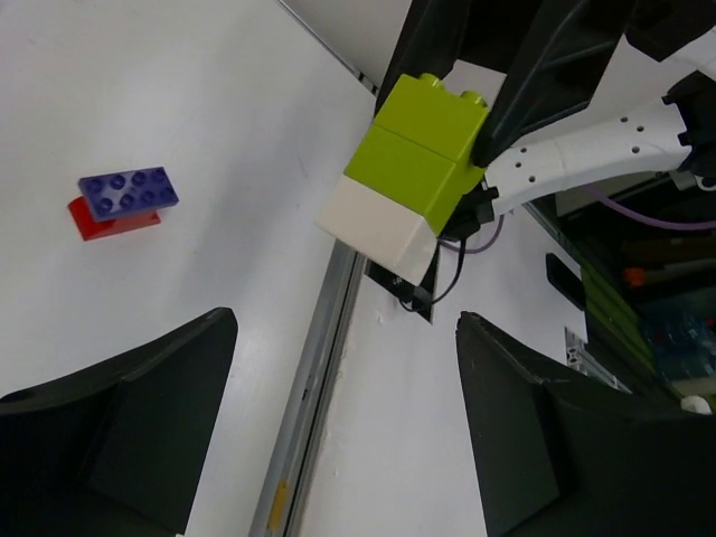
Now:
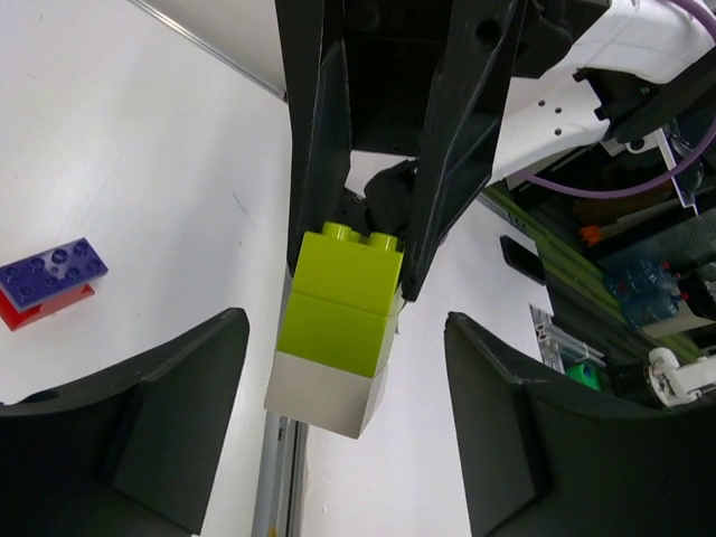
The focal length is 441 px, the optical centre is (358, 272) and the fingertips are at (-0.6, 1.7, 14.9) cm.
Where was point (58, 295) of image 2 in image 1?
[131, 215]
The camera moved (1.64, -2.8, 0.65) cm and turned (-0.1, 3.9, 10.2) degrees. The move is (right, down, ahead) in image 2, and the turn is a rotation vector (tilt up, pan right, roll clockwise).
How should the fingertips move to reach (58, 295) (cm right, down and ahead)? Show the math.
Match in image 1: (131, 215)
Lens distortion: small
Without the rotation = (131, 215) rotated by (0.1, -3.9, -10.2) degrees = (85, 257)
Disparity in y = 257 - 295 = -38 px
Pixels from centre = 257 - 272 = -15 px
Depth = (focal length · move down - pixels from centre · move ahead) / disparity = (441 · (-2.8) - (-15) · 0.65) / (-38) = (-1234.8 - (-9.75)) / (-38) = -1225.05 / (-38) = 32.2 cm
Right of the camera ≈ -22.2 cm
Down from the camera ≈ 1.7 cm
From the fingertips = (right, down, depth) - fingertips = (-22.2, 1.7, 32.2) - (-0.6, 1.7, 14.9) = (-21.6, 0.0, 17.3) cm
Between the fingers? no
